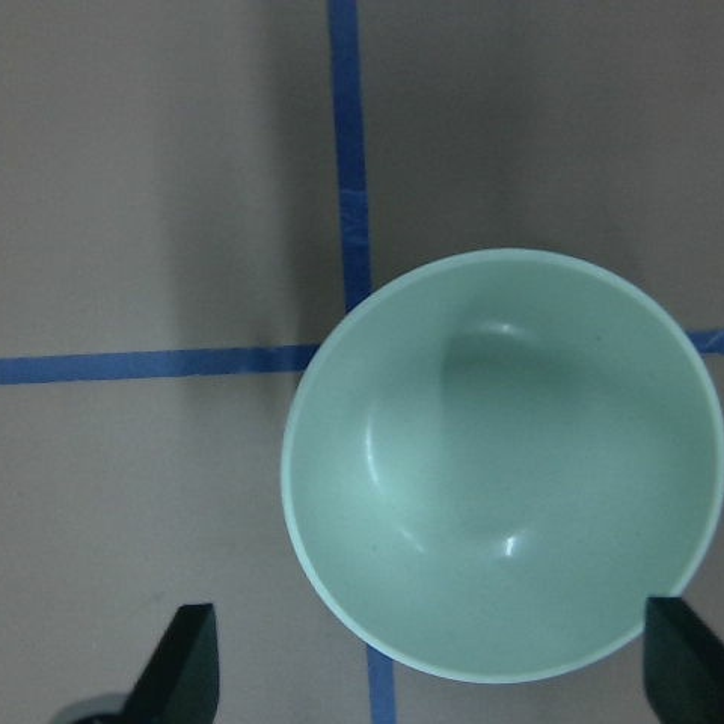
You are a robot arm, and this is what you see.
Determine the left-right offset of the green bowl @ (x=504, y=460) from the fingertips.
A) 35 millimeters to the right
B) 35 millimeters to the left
A
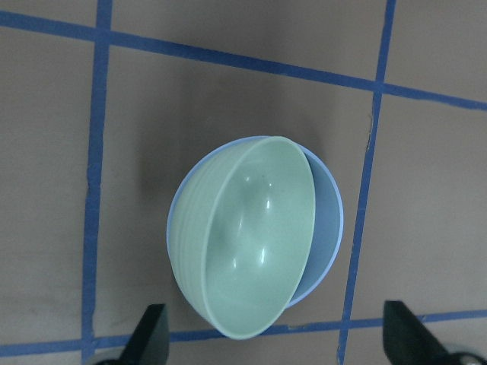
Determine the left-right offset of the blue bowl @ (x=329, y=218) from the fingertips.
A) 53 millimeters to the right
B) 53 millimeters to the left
A
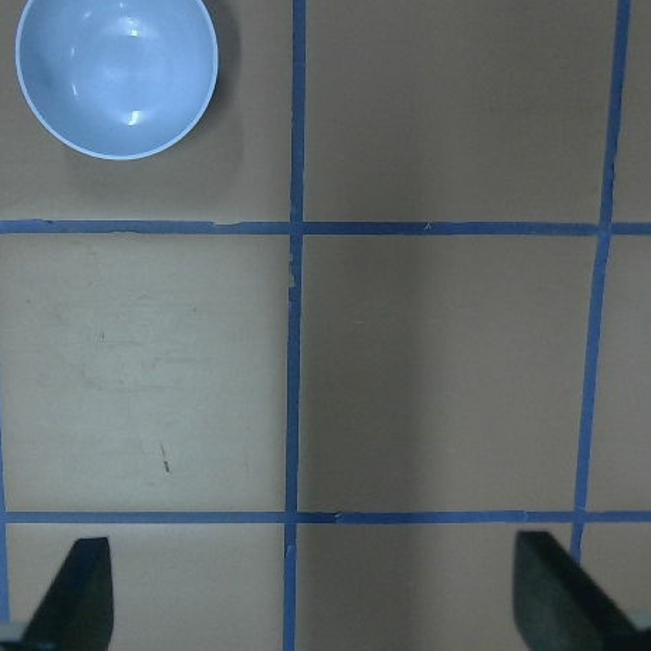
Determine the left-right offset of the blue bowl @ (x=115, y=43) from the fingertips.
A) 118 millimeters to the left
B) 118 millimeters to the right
A
